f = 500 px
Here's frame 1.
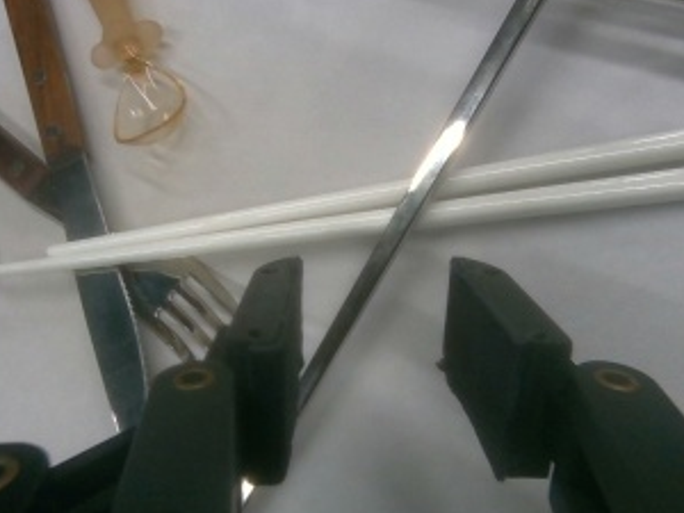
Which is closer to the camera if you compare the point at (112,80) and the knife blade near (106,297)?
The knife blade near (106,297).
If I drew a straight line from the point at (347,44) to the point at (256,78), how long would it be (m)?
Around 0.033 meters.
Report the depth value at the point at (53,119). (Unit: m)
Around 0.169 meters.
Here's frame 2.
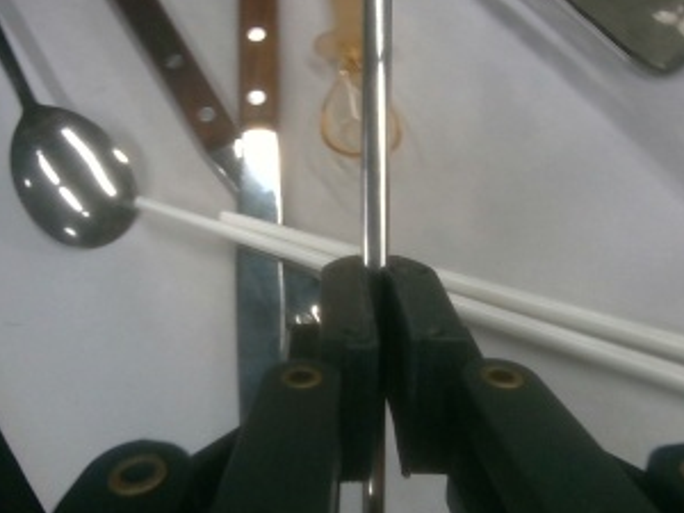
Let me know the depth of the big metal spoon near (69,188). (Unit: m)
Around 0.164 meters.
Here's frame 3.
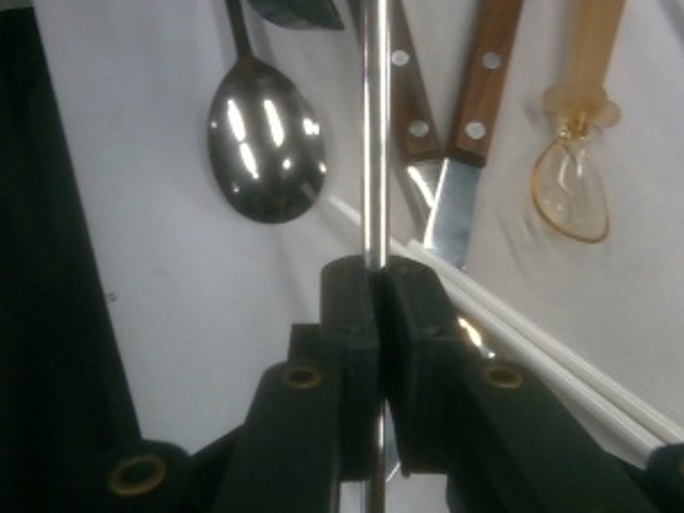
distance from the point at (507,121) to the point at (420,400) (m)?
Around 0.135 meters.
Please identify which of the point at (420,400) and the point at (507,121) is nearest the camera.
The point at (420,400).
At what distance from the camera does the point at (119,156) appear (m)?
Around 0.164 meters.
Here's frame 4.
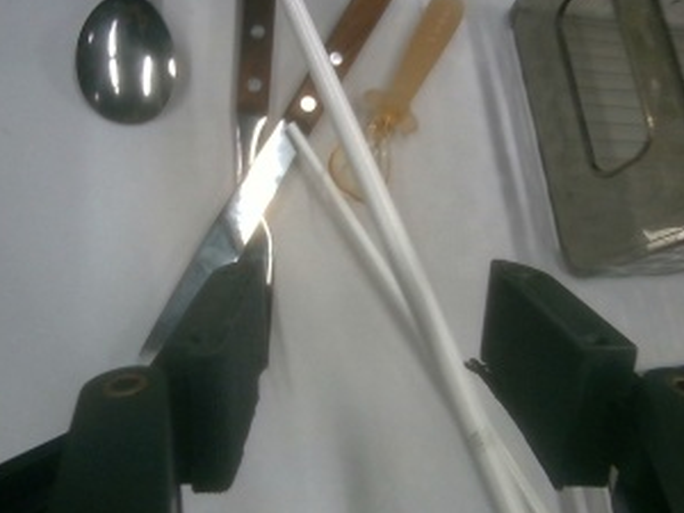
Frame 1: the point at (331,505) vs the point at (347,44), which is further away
The point at (347,44).
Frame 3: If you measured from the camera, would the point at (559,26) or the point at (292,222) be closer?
The point at (292,222).
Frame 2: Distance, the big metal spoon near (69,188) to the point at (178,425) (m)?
Around 0.087 meters.
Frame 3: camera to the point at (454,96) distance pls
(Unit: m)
Around 0.178 meters.
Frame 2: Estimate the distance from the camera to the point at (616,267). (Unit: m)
Around 0.160 meters.
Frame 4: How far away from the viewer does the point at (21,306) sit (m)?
Around 0.166 meters.
